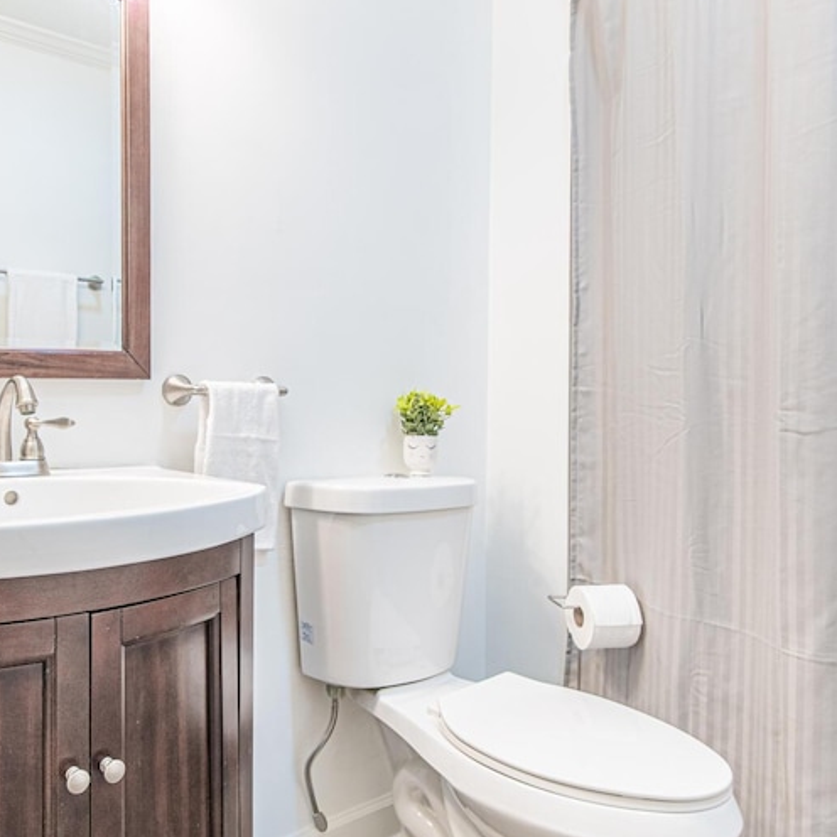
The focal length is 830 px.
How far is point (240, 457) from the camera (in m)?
1.545
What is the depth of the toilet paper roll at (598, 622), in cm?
172.5
